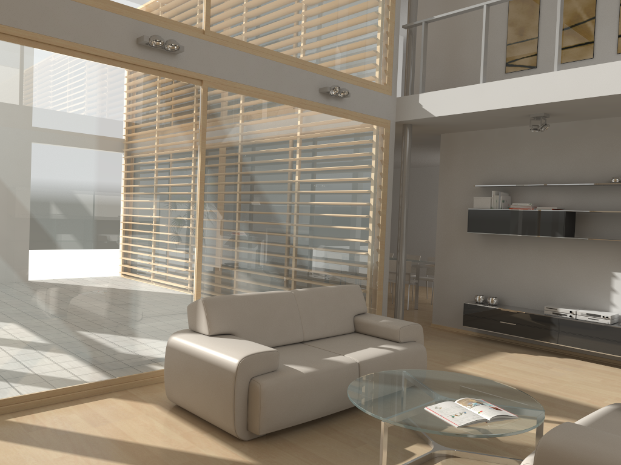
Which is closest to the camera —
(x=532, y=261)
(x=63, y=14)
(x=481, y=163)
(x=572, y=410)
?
(x=63, y=14)

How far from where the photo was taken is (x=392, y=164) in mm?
6685

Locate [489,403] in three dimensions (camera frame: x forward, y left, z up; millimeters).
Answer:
(3269, -1089, -1041)

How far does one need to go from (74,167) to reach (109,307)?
3.71 feet

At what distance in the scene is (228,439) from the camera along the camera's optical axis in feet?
11.5

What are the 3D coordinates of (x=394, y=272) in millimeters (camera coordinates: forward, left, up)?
(8984, -1403, -664)

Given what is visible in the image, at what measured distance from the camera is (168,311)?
467 centimetres

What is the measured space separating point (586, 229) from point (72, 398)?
5.49 m

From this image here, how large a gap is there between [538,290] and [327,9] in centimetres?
409

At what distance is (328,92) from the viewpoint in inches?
225

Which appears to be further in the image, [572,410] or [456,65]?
[456,65]

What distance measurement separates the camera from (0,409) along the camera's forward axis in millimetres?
3769

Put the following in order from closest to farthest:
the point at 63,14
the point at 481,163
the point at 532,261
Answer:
the point at 63,14
the point at 532,261
the point at 481,163

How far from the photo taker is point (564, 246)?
20.5 ft

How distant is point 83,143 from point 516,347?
525cm

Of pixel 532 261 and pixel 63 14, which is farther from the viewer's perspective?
pixel 532 261

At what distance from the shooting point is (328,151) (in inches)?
232

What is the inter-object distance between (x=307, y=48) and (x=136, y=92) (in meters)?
2.02

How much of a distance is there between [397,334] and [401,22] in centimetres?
797

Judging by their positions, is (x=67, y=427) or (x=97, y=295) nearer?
(x=67, y=427)

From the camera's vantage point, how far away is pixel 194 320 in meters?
4.02

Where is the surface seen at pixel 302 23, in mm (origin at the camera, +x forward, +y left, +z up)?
(5543, 84, 2159)

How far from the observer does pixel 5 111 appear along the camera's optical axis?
3725 millimetres
